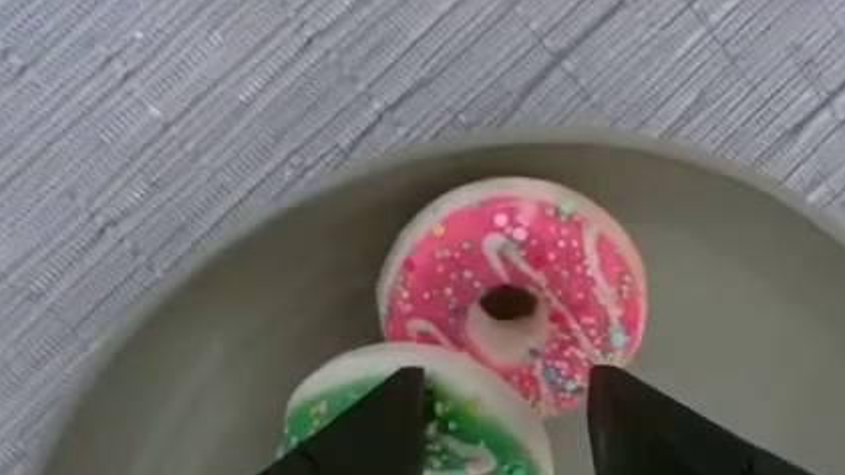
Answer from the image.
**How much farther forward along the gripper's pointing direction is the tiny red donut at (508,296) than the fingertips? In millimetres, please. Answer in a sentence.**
Counting only the direction the gripper points, the tiny red donut at (508,296) is ahead of the jaw tips by 13mm.

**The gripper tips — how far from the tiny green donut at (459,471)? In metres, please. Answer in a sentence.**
From the end effector fingertips to the tiny green donut at (459,471) it is 0.015m.

